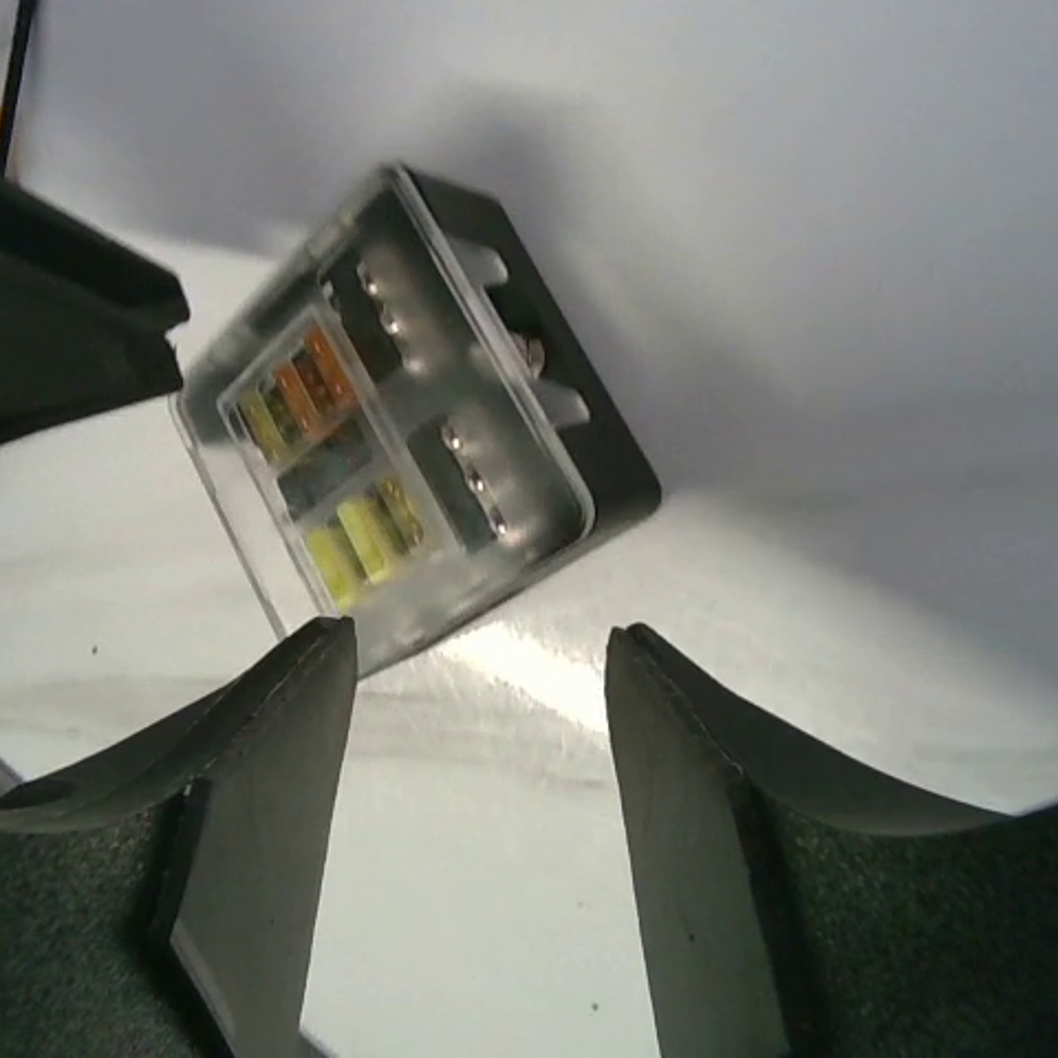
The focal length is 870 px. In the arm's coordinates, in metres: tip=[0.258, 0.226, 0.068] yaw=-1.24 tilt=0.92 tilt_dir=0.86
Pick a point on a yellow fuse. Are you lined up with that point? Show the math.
Yellow fuse: pixel (329, 549)
Going straight down, the gripper lands at: (610, 587)
Gap right in the image ≈ -0.049 m
Gap up in the image ≈ 0.011 m
Image right, in the arm's axes = (cos(yaw), sin(yaw)) = (cos(-1.24), sin(-1.24)) = (0.325, -0.946)
Image up, in the arm's axes = (-sin(yaw), cos(yaw)) = (0.946, 0.325)
Move = gap right × image right + gap up × image up = -0.049 × (0.325, -0.946) + 0.011 × (0.946, 0.325) = (-0.006, 0.050) m
New position = tip + move = (0.258, 0.226) + (-0.006, 0.050) = (0.252, 0.276) m
Length of the move = √((-0.006)² + 0.050²) = 0.050 m
Lined up (within 0.02 m)? 0.050 ≥ 0.02, so no
